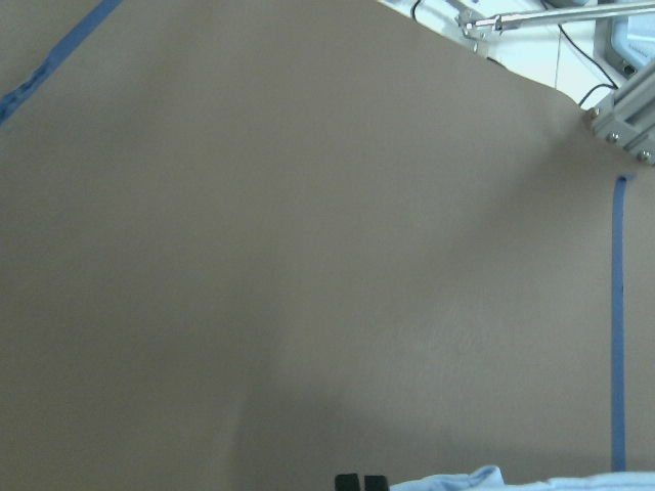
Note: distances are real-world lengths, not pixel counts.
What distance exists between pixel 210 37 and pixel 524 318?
28.0 centimetres

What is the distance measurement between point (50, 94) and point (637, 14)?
75.8cm

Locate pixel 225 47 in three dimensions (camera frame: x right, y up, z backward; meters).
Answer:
(-0.070, 0.137, -0.325)

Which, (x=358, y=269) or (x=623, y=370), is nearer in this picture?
(x=358, y=269)

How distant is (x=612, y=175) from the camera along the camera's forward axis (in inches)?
15.49

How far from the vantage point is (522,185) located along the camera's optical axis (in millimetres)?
357

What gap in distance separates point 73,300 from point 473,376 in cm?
21.7

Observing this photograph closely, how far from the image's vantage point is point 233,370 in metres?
0.236

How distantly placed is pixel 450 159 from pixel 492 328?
12.7 centimetres

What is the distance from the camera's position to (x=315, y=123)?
1.054 ft

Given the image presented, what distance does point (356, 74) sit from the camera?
0.354m

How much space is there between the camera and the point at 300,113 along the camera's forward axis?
1.054ft

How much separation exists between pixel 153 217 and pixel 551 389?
0.829 feet

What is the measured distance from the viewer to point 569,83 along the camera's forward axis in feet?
2.056

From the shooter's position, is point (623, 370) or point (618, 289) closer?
point (623, 370)

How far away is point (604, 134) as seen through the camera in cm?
39.9

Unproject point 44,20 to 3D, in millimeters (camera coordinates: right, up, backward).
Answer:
(-174, 139, -290)

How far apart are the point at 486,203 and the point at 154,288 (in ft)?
0.750

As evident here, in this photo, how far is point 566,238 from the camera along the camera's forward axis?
1.138 feet

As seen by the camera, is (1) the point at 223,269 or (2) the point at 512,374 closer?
(1) the point at 223,269

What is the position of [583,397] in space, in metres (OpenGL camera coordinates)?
(0.157, -0.092, -0.292)

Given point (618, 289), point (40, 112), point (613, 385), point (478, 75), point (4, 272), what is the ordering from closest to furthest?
point (4, 272) < point (40, 112) < point (613, 385) < point (618, 289) < point (478, 75)

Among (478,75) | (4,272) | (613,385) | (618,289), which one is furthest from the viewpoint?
(478,75)
